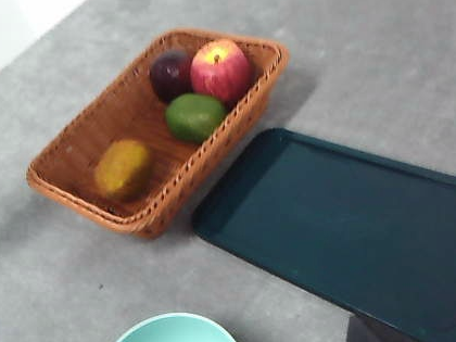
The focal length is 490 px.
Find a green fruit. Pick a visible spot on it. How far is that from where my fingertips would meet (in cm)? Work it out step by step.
Where the fingertips would meet: pixel (171, 330), depth ≈ 12.3 cm
Green fruit: pixel (193, 115), depth ≈ 53.1 cm
Ahead = object depth − fingertip depth = 53.1 − 12.3 = 40.8 cm
Right of the fingertips ≈ 2.8 cm
Down from the fingertips ≈ -13.5 cm
Distance = √(ahead² + right² + down²) = √(40.8² + 2.8² + (-13.5)²) = 43.1 cm
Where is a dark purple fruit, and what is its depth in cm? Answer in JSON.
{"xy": [171, 75], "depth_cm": 58.1}
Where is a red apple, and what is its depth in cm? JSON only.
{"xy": [220, 70], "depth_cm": 53.7}
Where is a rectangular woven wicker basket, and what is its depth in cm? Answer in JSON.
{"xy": [68, 171], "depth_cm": 58.5}
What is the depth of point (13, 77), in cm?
82.5
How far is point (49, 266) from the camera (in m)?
0.539
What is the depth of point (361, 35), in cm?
61.9
